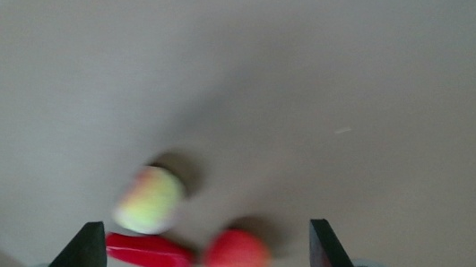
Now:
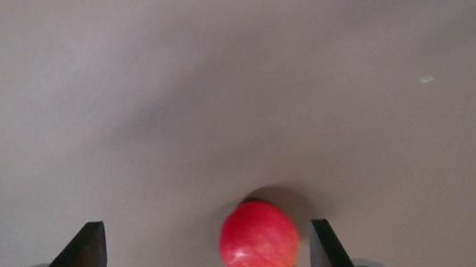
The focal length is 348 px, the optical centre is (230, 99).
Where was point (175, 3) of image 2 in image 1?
[157, 95]
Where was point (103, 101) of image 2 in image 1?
[116, 166]
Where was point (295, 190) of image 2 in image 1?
[266, 220]
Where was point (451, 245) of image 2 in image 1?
[395, 253]
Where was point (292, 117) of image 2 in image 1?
[253, 167]
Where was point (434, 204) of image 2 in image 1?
[374, 223]
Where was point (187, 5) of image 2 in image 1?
[166, 96]
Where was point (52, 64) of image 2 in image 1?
[77, 144]
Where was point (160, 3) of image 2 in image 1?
[147, 96]
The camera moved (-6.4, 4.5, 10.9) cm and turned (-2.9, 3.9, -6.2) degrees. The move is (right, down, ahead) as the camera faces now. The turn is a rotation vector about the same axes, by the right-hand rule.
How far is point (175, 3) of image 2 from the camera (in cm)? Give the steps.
In image 1: (157, 95)
Lens distortion: small
Corrected for the turn = (157, 95) rotated by (2.9, -3.9, 6.2) degrees = (134, 68)
Parallax in y = 68 - 3 = 65 px
Pixels from centre = 68 - 99 = -31 px
Depth = (focal length · move down - pixels from centre · move ahead) / parallax = (348 · 4.5 - (-31) · 10.9) / 65 = (1566 - (-337.9)) / 65 = 1903.9 / 65 = 29.3 cm
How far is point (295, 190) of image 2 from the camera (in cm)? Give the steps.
In image 1: (266, 220)
Lens distortion: small
Corrected for the turn = (266, 220) rotated by (2.9, -3.9, 6.2) degrees = (230, 202)
Parallax in x = 230 - 295 = -65 px
Pixels from centre = 230 - 230 = 0 px
Depth = (focal length · move right - pixels from centre · move ahead) / parallax = (348 · (-6.4) - 0 · 10.9) / (-65) = (-2227.2 - 0) / (-65) = -2227.2 / (-65) = 34.3 cm
